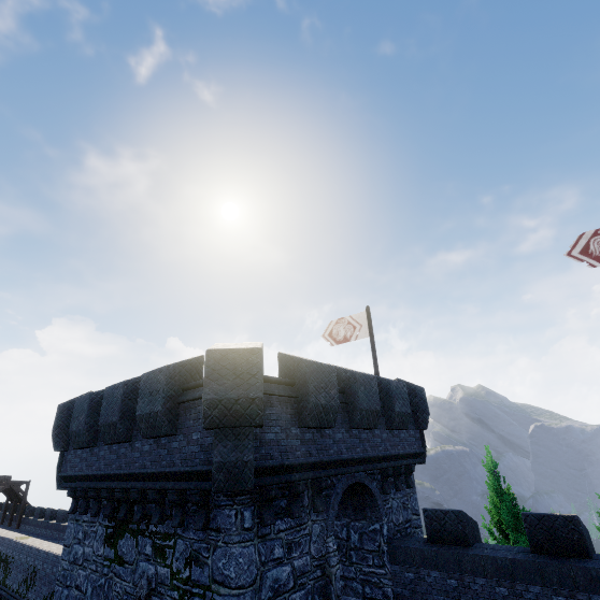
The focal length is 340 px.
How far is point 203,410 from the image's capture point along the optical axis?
7843mm

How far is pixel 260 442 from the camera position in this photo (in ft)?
27.0

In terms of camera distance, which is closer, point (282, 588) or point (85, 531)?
point (282, 588)

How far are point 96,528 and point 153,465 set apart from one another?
4.57 m

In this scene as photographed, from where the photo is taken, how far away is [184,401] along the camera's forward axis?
918 cm

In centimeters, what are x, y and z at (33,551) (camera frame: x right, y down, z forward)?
(-1583, 1520, 2054)

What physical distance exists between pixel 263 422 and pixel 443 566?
7.47m

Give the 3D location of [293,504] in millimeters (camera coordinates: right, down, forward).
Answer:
(-170, 5403, 8822)

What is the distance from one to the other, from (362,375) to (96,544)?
10.2 metres

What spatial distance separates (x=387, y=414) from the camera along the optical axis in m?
13.0

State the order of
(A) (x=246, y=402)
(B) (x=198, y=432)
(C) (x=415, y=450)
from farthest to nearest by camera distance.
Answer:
(C) (x=415, y=450), (B) (x=198, y=432), (A) (x=246, y=402)

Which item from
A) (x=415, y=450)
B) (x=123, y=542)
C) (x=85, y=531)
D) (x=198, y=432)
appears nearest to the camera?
(x=198, y=432)

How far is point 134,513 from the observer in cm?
1018

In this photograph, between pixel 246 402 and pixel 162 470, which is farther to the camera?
pixel 162 470

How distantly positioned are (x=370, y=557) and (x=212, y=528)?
666 centimetres

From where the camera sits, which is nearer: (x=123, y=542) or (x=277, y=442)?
(x=277, y=442)

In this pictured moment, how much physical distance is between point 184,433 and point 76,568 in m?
7.57

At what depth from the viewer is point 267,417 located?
8.62m

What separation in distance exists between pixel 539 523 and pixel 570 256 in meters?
8.62

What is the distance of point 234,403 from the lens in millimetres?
7908

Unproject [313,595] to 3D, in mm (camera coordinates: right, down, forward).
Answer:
(349, 7549, 8562)

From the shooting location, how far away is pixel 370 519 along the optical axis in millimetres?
11867

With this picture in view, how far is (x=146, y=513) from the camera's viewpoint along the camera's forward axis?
9.79 meters
